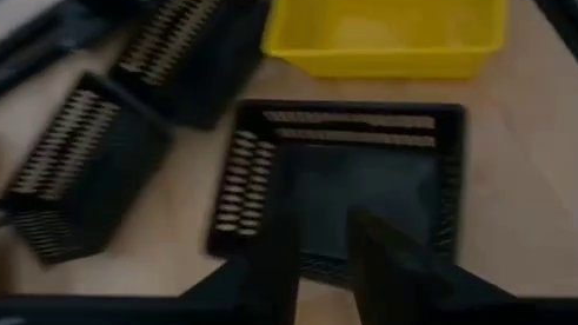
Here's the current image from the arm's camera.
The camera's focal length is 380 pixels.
the point at <523, 276> depth estimate:
227mm
camera range to the black perforated basket located at <338, 185>:
295mm
the point at <220, 283> depth:
62mm
